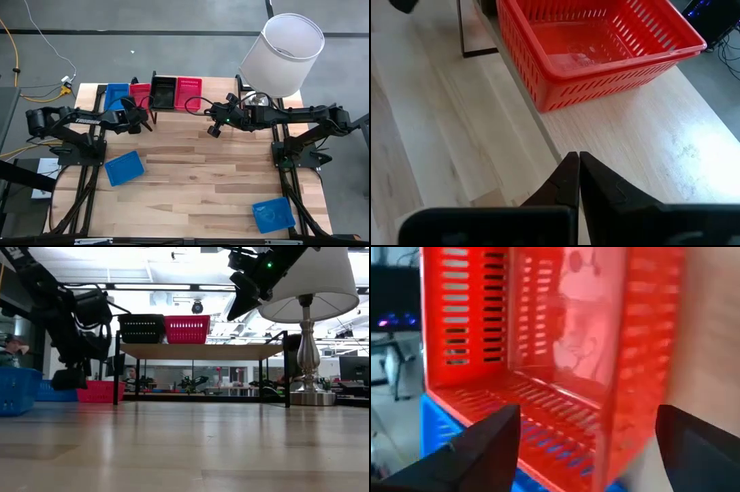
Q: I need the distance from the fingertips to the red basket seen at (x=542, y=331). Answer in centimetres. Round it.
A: 10 cm
